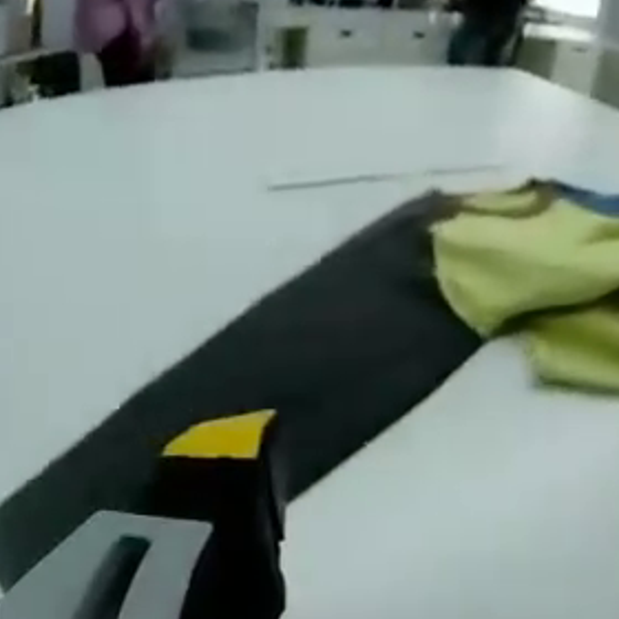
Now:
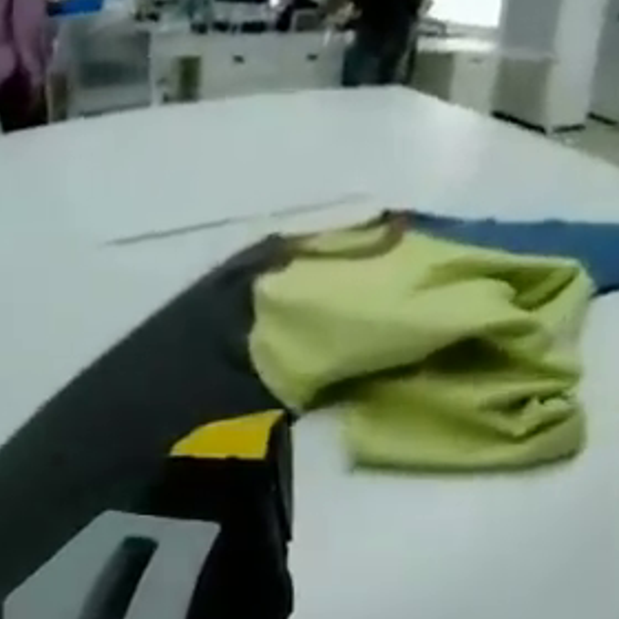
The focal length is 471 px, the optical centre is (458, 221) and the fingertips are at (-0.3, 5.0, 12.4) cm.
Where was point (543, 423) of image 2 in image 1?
out of view
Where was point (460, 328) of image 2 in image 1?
out of view
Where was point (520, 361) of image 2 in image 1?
out of view
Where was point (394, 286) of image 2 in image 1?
[562, 239]
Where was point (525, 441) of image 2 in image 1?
out of view
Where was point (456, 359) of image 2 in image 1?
out of view
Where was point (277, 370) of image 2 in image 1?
[465, 301]
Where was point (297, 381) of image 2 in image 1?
[485, 311]
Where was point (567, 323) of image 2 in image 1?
out of view
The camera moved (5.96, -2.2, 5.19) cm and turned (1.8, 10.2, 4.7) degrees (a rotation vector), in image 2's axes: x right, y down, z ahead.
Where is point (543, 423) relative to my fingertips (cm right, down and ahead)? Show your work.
In image 1: out of view, so can't triangulate
Depth by eye ≈ 23.0 cm
Right of the camera ≈ 4.5 cm
Down from the camera ≈ 10.7 cm
From the fingertips = (right, down, depth) − fingertips = (4.5, 10.7, 23.0) − (-0.3, 5.0, 12.4) = (4.8, 5.7, 10.6) cm
Between the fingers? no
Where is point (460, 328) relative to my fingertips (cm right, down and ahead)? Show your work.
In image 1: out of view, so can't triangulate
Depth by eye ≈ 24.5 cm
Right of the camera = (x − centre x) × depth / focal length = (460 − 458) × 24.5 / 471 = 0.1 cm
Down from the camera = (y − centre y) × depth / focal length = (328 − 221) × 24.5 / 471 = 5.6 cm
From the fingertips = (right, down, depth) − fingertips = (0.1, 5.6, 24.5) − (-0.3, 5.0, 12.4) = (0.4, 0.6, 12.1) cm
Between the fingers? no
